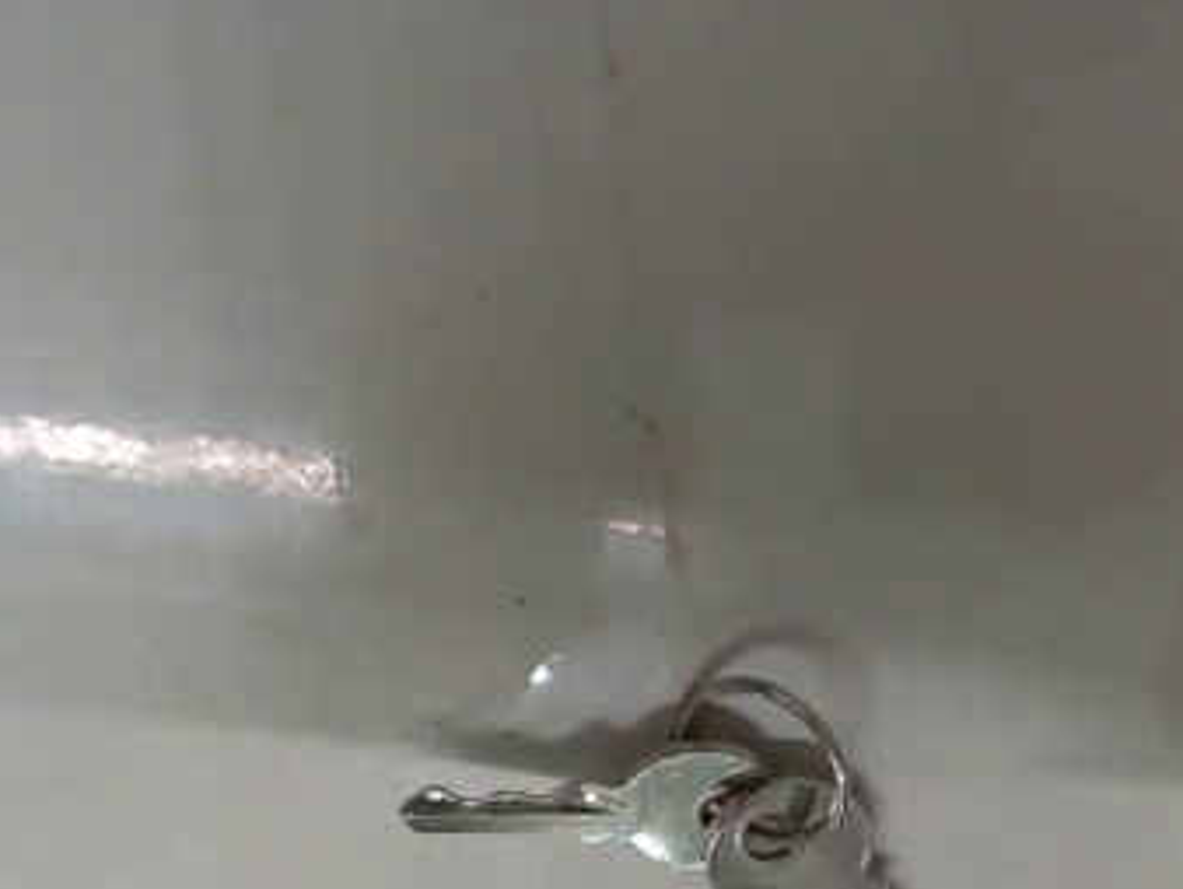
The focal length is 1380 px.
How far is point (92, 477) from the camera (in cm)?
10.5
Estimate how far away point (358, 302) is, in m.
0.097
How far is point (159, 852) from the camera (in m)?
0.122
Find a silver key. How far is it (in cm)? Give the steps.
Pixel: (663, 810)
Opposite edges: (400, 805), (719, 805)
Span in the image = 719 - 400 = 319 px
Physical span ≈ 2.7 cm
Depth = focal length × physical span / span in the image = 1380 × 2.7 / 319 = 11.7 cm
